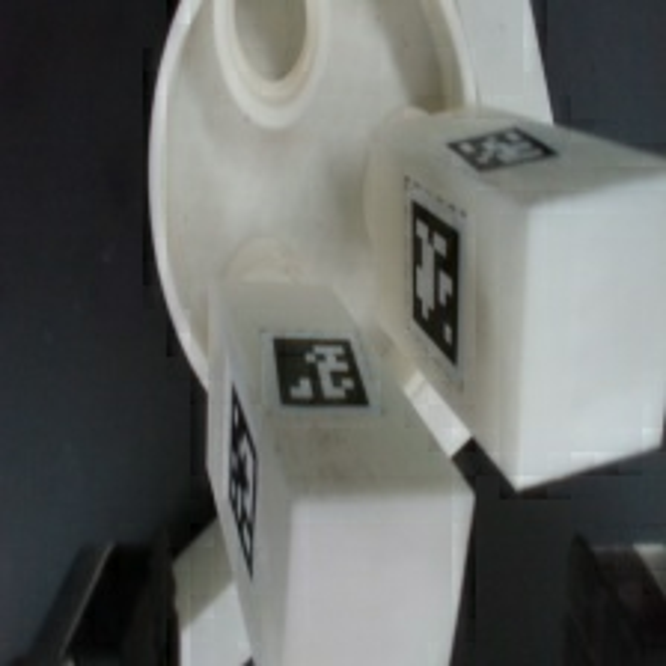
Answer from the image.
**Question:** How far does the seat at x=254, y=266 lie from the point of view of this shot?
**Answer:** 15.5 cm.

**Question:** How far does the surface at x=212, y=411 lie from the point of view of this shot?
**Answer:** 13.5 cm.

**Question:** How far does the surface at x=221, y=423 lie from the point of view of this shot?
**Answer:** 12.6 cm.

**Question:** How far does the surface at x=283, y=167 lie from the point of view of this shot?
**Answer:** 16.1 cm.

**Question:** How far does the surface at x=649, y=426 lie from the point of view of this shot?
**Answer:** 10.5 cm.

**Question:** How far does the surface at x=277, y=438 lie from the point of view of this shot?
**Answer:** 9.2 cm.

